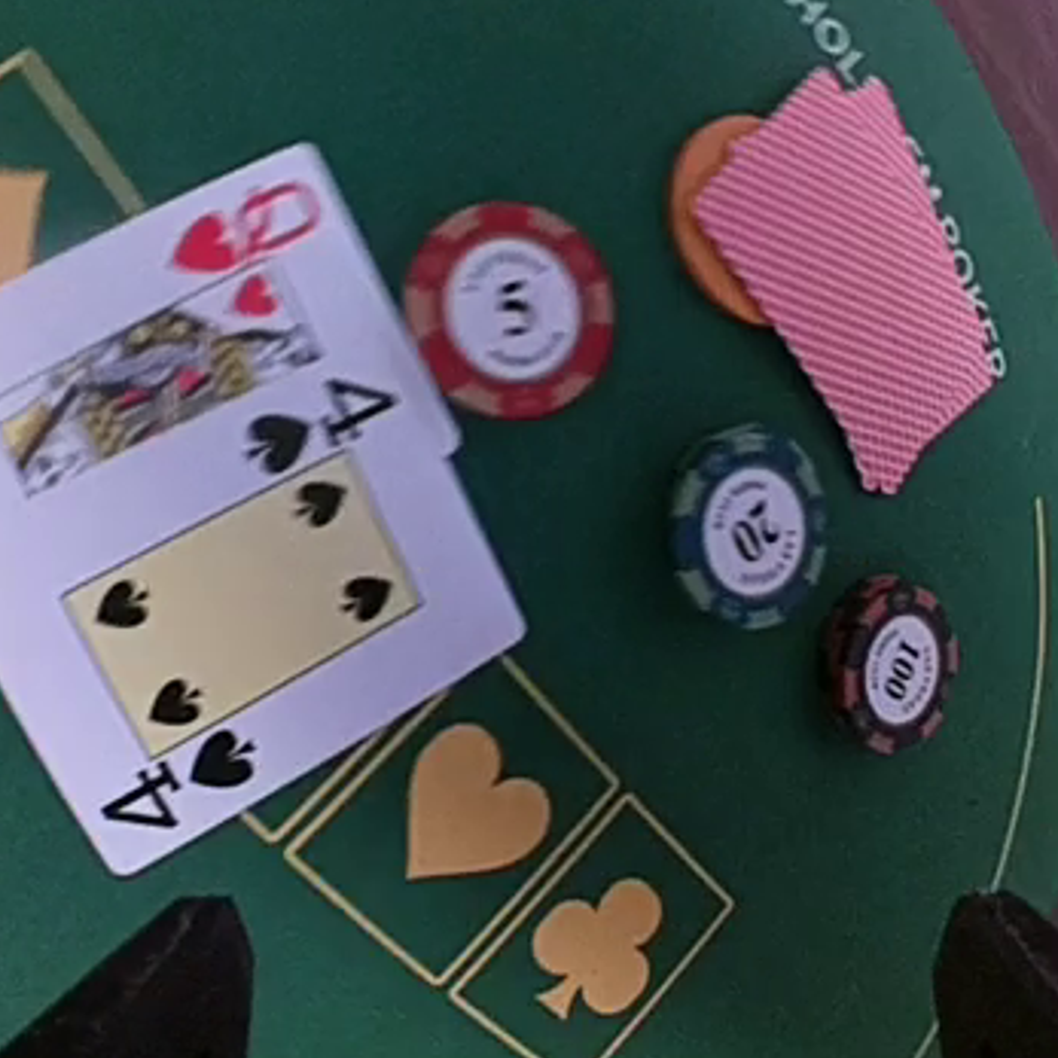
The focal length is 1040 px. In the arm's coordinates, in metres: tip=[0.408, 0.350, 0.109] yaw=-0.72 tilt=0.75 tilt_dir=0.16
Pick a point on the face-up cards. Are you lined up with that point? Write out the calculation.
Face-up cards: pixel (202, 498)
Spot straight below the gripper: (332, 793)
Offset right in the picture ≈ -0.023 m
Offset up in the picture ≈ 0.052 m
Picture right, in the arm's axes = (cos(yaw), sin(yaw)) = (cos(-0.72), sin(-0.72)) = (0.752, -0.659)
Picture up, in the arm's axes = (-sin(yaw), cos(yaw)) = (0.659, 0.752)
Move = offset right × picture right + offset up × picture up = -0.023 × (0.752, -0.659) + 0.052 × (0.659, 0.752) = (0.017, 0.054) m
Target = tip + move = (0.408, 0.350) + (0.017, 0.054) = (0.425, 0.404) m
Length of the move = √(0.017² + 0.054²) = 0.057 m
Lined up (within 0.02 m)? 0.057 ≥ 0.02, so no
